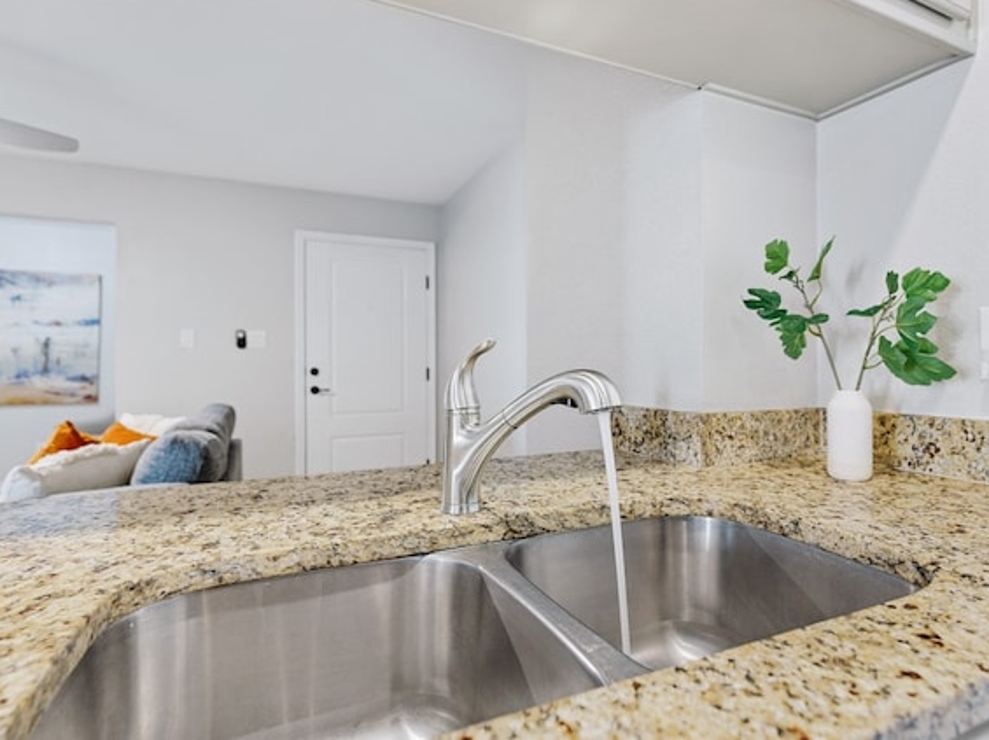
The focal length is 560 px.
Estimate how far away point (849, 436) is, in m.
0.981
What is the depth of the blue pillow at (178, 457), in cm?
178.2
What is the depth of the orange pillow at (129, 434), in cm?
264.3
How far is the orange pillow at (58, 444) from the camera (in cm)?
249.0
